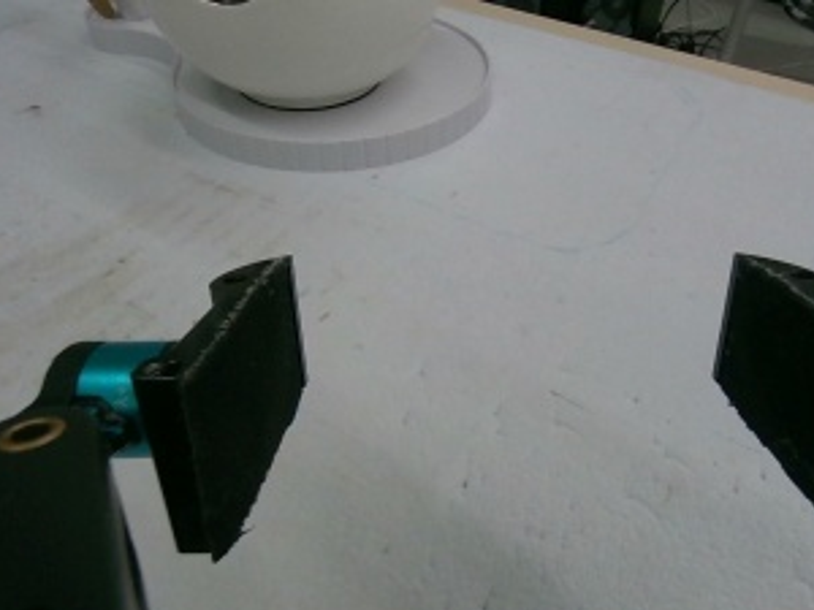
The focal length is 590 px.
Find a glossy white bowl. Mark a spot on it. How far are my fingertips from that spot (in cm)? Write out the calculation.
Where the fingertips would meet: at (510, 358), depth ≈ 11.2 cm
Glossy white bowl: at (302, 52), depth ≈ 23.8 cm
Ahead = object depth − fingertip depth = 23.8 − 11.2 = 12.6 cm
Right of the fingertips ≈ -7.4 cm
Down from the fingertips ≈ -11.7 cm
Distance = √(ahead² + right² + down²) = √(12.6² + (-7.4)² + (-11.7)²) = 18.7 cm
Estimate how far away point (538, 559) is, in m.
0.151
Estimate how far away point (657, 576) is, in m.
0.149
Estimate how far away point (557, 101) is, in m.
0.324
